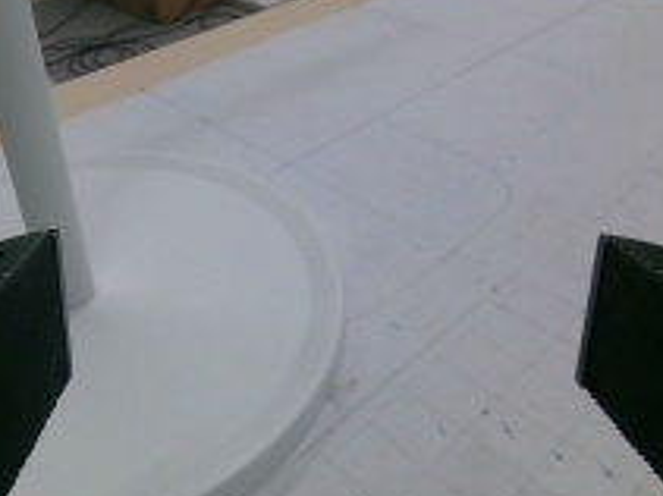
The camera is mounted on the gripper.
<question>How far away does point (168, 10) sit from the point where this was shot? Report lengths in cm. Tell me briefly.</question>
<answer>Maybe 225.4 cm.</answer>
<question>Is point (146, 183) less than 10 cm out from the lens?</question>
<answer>No</answer>
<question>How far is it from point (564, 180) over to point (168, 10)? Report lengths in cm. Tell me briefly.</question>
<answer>About 216.5 cm.</answer>
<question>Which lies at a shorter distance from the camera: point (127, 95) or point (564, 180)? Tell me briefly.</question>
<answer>Going with point (564, 180).</answer>
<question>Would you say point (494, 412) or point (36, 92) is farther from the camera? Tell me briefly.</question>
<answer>Looks like point (494, 412).</answer>
